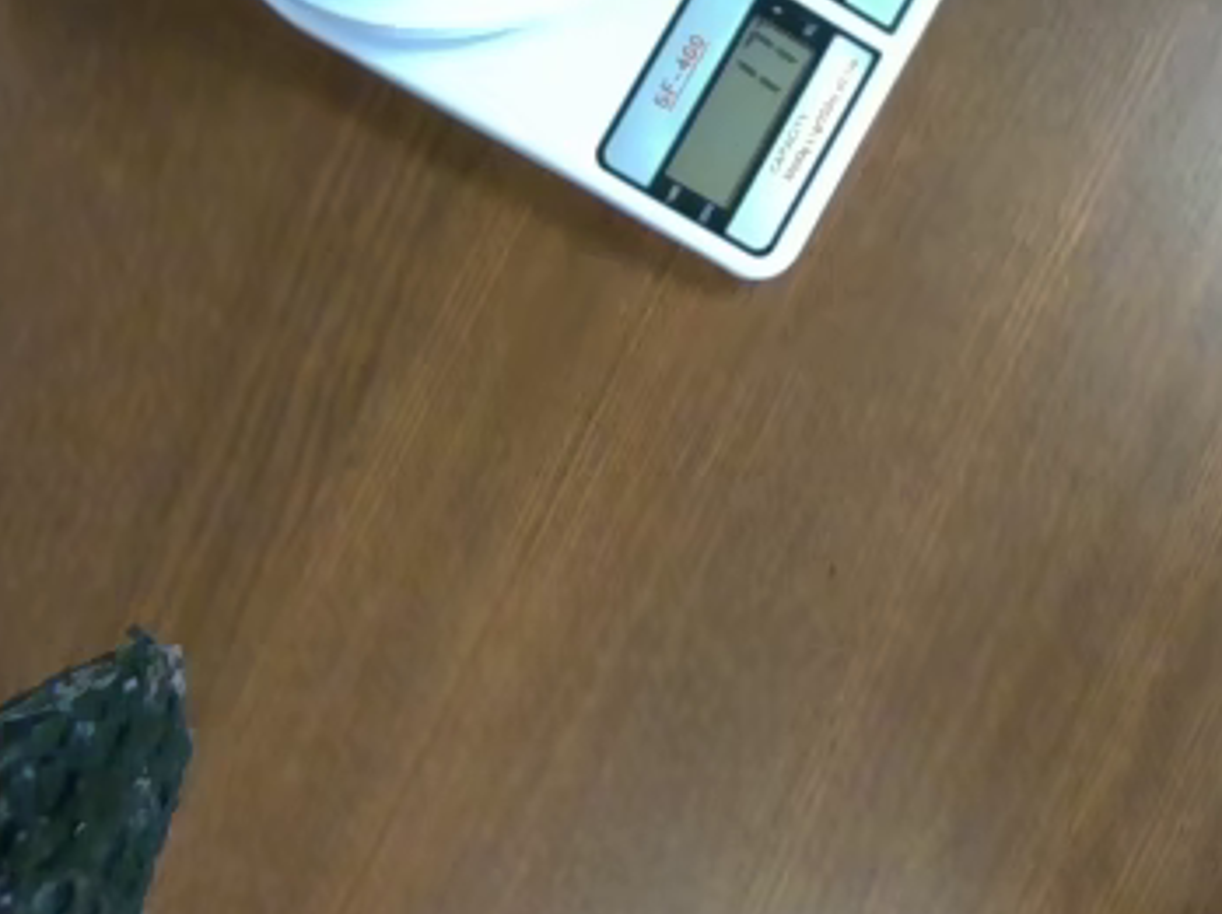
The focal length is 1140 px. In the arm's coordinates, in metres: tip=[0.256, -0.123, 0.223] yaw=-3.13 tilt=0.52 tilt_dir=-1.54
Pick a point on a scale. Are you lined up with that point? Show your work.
Scale: pixel (786, 8)
Going straight down, the gripper lands at: (737, 492)
Gap right in the image ≈ 0.013 m
Gap up in the image ≈ 0.136 m
Image right, in the arm's axes = (cos(yaw), sin(yaw)) = (cos(-3.13), sin(-3.13)) = (-1.000, -0.012)
Image up, in the arm's axes = (-sin(yaw), cos(yaw)) = (0.012, -1.000)
Move = gap right * image right + gap up * image up = 0.013 * (-1.000, -0.012) + 0.136 * (0.012, -1.000) = (-0.011, -0.136) m
New position = tip + move = (0.256, -0.123) + (-0.011, -0.136) = (0.245, -0.259) m
Length of the move = sqrt((-0.011)^2 + (-0.136)^2) = 0.136 m
Lined up (within 0.02 m)? 0.136 >= 0.02, so no
